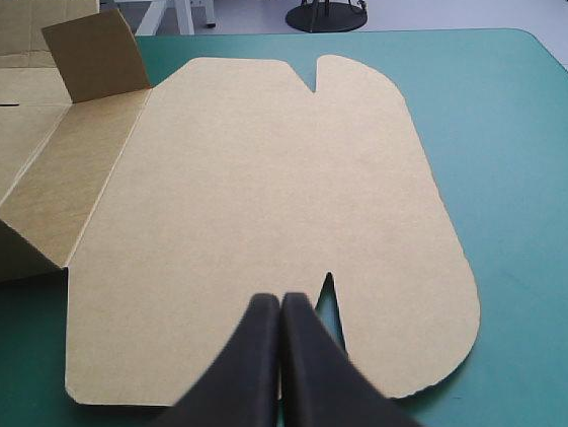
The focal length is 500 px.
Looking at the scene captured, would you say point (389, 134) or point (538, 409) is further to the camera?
point (389, 134)

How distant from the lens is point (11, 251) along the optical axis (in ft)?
0.941

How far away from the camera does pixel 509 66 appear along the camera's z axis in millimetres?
578

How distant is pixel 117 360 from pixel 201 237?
0.098 metres

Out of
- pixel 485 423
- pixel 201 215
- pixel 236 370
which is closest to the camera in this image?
pixel 236 370

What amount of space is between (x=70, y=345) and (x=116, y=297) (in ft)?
0.120

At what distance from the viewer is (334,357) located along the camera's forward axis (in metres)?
0.090

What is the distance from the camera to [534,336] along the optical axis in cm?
29.6

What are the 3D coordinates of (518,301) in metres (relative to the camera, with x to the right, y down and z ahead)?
(0.143, 0.054, 0.315)

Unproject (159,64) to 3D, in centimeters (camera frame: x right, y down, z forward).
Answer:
(-14.2, -17.0, 56.4)

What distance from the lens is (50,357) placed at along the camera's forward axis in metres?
0.279

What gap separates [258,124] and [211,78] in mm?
103

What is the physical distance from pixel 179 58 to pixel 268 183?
0.273 m

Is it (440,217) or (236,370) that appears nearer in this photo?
(236,370)

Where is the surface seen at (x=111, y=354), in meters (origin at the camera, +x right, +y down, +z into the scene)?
(-0.093, 0.076, 0.271)

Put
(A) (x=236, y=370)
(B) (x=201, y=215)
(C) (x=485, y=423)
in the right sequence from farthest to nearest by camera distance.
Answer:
(B) (x=201, y=215) > (C) (x=485, y=423) > (A) (x=236, y=370)

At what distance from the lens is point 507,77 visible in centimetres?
55.5

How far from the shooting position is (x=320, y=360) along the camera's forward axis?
0.088m

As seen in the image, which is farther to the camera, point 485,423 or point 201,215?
point 201,215

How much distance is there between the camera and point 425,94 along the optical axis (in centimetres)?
52.1

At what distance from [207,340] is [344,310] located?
8.0 centimetres

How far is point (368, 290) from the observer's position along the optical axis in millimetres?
306

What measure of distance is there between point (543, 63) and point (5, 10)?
1.981 ft
